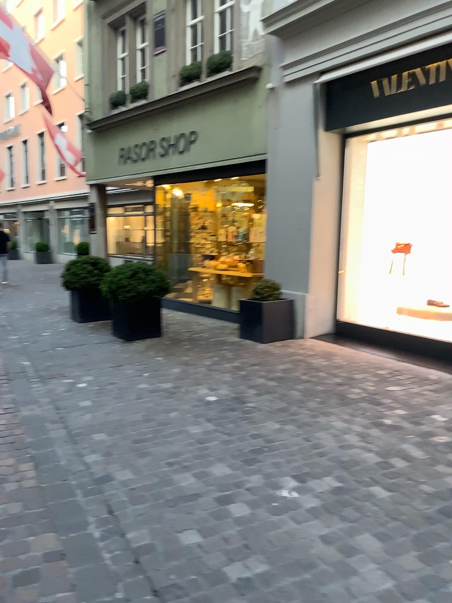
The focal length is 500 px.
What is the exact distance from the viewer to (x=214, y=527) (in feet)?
7.45

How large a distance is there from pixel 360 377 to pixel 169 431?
1.98 meters

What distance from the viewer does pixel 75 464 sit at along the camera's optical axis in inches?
114

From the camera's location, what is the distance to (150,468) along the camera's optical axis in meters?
2.85

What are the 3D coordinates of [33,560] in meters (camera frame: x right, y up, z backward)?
(-0.78, -1.07, -2.03)

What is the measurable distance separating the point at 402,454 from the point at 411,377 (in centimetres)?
166

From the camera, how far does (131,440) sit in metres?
3.23

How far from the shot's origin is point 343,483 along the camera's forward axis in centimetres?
268

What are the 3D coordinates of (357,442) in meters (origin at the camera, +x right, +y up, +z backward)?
(0.84, -0.94, -3.19)

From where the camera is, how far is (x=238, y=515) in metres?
2.37

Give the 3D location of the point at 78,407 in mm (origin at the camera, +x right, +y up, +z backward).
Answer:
(-1129, -863, -3846)

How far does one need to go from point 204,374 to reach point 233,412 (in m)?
0.99

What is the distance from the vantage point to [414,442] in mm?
3174

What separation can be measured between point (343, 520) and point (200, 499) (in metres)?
0.70

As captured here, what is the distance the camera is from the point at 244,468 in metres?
2.85

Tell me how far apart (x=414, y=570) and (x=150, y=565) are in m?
1.05

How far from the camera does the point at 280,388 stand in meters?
4.31
